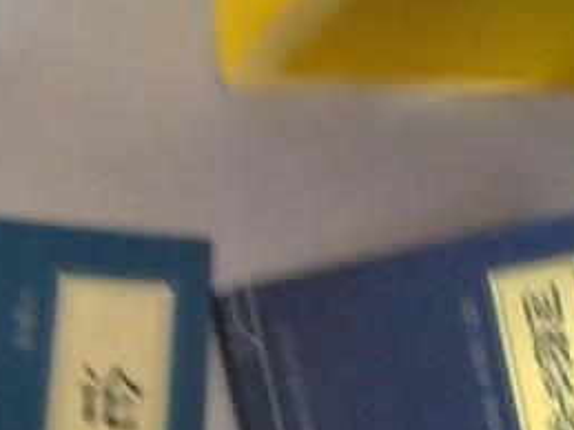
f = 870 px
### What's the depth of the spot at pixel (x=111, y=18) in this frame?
Approx. 26.8 cm

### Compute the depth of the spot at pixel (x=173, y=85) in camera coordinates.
Approx. 27.1 cm

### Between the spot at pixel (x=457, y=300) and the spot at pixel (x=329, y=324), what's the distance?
Approx. 4.3 cm

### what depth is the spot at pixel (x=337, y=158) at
Approx. 28.6 cm

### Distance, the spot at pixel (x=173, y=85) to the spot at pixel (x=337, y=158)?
Approx. 5.8 cm

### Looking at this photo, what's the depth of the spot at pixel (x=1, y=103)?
Approx. 25.0 cm

